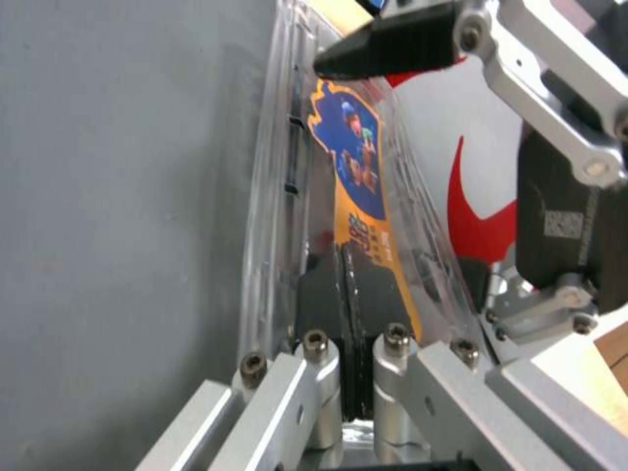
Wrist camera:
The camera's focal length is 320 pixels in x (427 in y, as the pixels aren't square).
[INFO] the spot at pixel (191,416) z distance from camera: 7.7 cm
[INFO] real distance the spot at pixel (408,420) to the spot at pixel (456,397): 2.9 cm
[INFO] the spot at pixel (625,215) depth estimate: 11.2 cm
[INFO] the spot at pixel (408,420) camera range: 9.7 cm
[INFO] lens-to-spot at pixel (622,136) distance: 9.5 cm
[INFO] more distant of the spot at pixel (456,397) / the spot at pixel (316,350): the spot at pixel (316,350)
